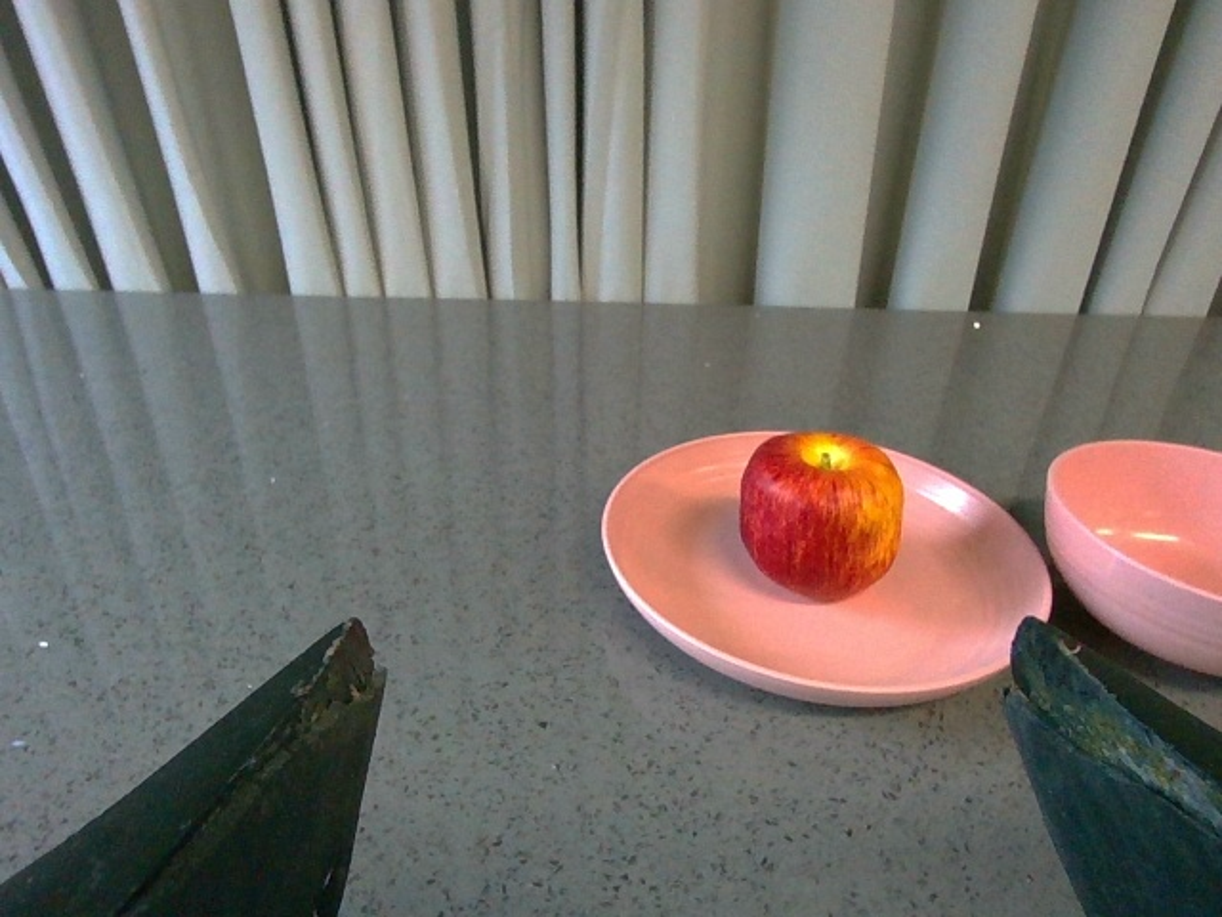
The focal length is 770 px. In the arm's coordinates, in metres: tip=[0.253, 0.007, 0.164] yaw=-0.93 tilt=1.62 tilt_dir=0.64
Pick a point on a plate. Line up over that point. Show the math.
Plate: pixel (688, 575)
Where the gripper would land: below the image
Gap right in the image ≈ 0.033 m
Gap up in the image ≈ 0.208 m
Image right, in the arm's axes = (cos(yaw), sin(yaw)) = (cos(-0.93), sin(-0.93)) = (0.598, -0.802)
Image up, in the arm's axes = (-sin(yaw), cos(yaw)) = (0.802, 0.598)
Move = gap right * image right + gap up * image up = 0.033 * (0.598, -0.802) + 0.208 * (0.802, 0.598) = (0.187, 0.098) m
Target = tip + move = (0.253, 0.007) + (0.187, 0.098) = (0.440, 0.105) m
Distance to move = sqrt(0.187^2 + 0.098^2) = 0.211 m
Lined up before moving (within 0.02 m)? 0.211 >= 0.02, so no
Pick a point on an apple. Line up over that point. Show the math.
Apple: pixel (821, 512)
Where the gripper would land: below the image
Gap right in the image ≈ 0.079 m
Gap up in the image ≈ 0.182 m
Image right, in the arm's axes = (cos(yaw), sin(yaw)) = (cos(-0.93), sin(-0.93)) = (0.598, -0.802)
Image up, in the arm's axes = (-sin(yaw), cos(yaw)) = (0.802, 0.598)
Move = gap right * image right + gap up * image up = 0.079 * (0.598, -0.802) + 0.182 * (0.802, 0.598) = (0.193, 0.045) m
Target = tip + move = (0.253, 0.007) + (0.193, 0.045) = (0.446, 0.052) m
Distance to move = sqrt(0.193^2 + 0.045^2) = 0.198 m
Lined up before moving (within 0.02 m)? 0.198 >= 0.02, so no
